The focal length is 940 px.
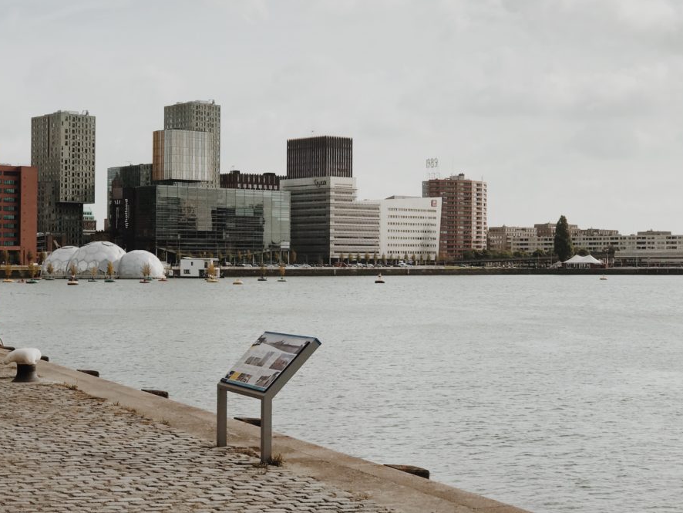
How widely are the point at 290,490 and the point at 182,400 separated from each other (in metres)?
21.7

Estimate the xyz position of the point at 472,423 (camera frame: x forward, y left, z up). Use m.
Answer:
(29.91, -4.13, -5.29)

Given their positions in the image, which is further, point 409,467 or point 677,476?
point 677,476

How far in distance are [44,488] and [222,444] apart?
418 centimetres

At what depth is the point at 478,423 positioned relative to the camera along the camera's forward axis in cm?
2997

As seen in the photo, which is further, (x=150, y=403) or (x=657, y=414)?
(x=657, y=414)

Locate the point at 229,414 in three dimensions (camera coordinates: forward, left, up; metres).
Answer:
(29.65, 3.51, -4.94)

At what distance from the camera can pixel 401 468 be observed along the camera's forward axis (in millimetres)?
15648

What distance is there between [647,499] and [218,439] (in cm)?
967

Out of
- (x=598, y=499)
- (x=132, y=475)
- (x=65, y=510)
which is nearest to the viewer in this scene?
(x=65, y=510)

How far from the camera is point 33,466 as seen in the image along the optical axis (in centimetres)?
1469

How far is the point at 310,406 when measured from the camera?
33343mm

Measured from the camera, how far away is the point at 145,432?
18335 mm

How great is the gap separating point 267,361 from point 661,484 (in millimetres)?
11508

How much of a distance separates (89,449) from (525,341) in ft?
178

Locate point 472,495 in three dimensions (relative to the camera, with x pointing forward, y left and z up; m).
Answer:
(13.40, -1.85, -3.38)

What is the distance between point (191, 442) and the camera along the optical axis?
1729 centimetres

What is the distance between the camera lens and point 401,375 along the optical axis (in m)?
44.7

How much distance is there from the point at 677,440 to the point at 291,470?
17.0m

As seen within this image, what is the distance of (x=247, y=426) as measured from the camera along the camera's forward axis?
1946 cm

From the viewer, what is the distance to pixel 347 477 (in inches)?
568

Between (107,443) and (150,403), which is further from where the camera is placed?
(150,403)

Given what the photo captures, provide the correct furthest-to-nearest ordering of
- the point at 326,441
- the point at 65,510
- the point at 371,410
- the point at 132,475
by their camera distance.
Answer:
the point at 371,410 → the point at 326,441 → the point at 132,475 → the point at 65,510
